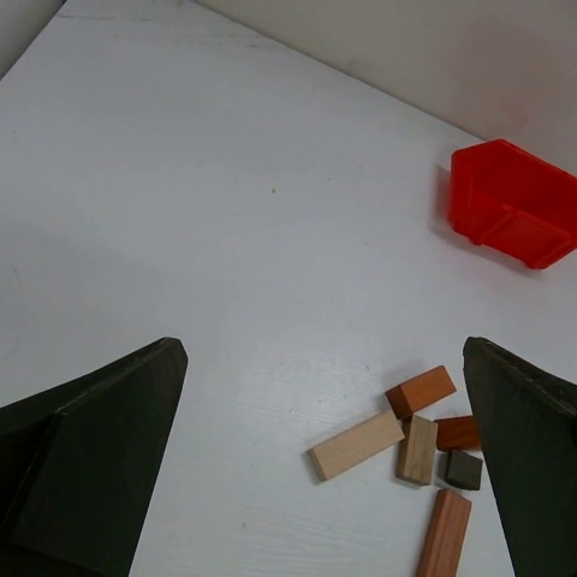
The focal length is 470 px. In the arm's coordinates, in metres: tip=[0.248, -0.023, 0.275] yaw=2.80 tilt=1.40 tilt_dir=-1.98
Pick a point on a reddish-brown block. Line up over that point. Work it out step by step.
Reddish-brown block: pixel (441, 552)
Going straight down, the gripper lands at: (204, 468)
Offset right in the picture ≈ 0.208 m
Offset up in the picture ≈ -0.060 m
Picture right, in the arm's axes = (cos(yaw), sin(yaw)) = (cos(2.80), sin(2.80)) = (-0.942, 0.335)
Picture up, in the arm's axes = (-sin(yaw), cos(yaw)) = (-0.335, -0.942)
Move = offset right × picture right + offset up × picture up = 0.208 × (-0.942, 0.335) + (-0.060) × (-0.335, -0.942) = (-0.176, 0.126) m
Goal = tip + move = (0.248, -0.023) + (-0.176, 0.126) = (0.072, 0.103) m
Distance to move = √((-0.176)² + 0.126²) = 0.216 m
Lined up before moving (within 0.02 m)? 0.216 ≥ 0.02, so no
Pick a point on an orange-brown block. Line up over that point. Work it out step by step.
Orange-brown block: pixel (421, 391)
Going straight down, the gripper lands at: (204, 468)
Offset right in the picture ≈ 0.189 m
Offset up in the picture ≈ 0.077 m
Picture right, in the arm's axes = (cos(yaw), sin(yaw)) = (cos(2.80), sin(2.80)) = (-0.942, 0.335)
Picture up, in the arm's axes = (-sin(yaw), cos(yaw)) = (-0.335, -0.942)
Move = offset right × picture right + offset up × picture up = 0.189 × (-0.942, 0.335) + 0.077 × (-0.335, -0.942) = (-0.204, -0.009) m
Goal = tip + move = (0.248, -0.023) + (-0.204, -0.009) = (0.044, -0.032) m
Distance to move = √((-0.204)² + (-0.009)²) = 0.204 m
Lined up before moving (within 0.02 m)? 0.204 ≥ 0.02, so no
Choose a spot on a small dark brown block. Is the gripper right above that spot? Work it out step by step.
Small dark brown block: pixel (463, 468)
Going straight down, the gripper lands at: (204, 468)
Offset right in the picture ≈ 0.237 m
Offset up in the picture ≈ 0.011 m
Picture right, in the arm's axes = (cos(yaw), sin(yaw)) = (cos(2.80), sin(2.80)) = (-0.942, 0.335)
Picture up, in the arm's axes = (-sin(yaw), cos(yaw)) = (-0.335, -0.942)
Move = offset right × picture right + offset up × picture up = 0.237 × (-0.942, 0.335) + 0.011 × (-0.335, -0.942) = (-0.227, 0.069) m
Goal = tip + move = (0.248, -0.023) + (-0.227, 0.069) = (0.021, 0.046) m
Distance to move = √((-0.227)² + 0.069²) = 0.237 m
Lined up (within 0.02 m)? 0.237 ≥ 0.02, so no
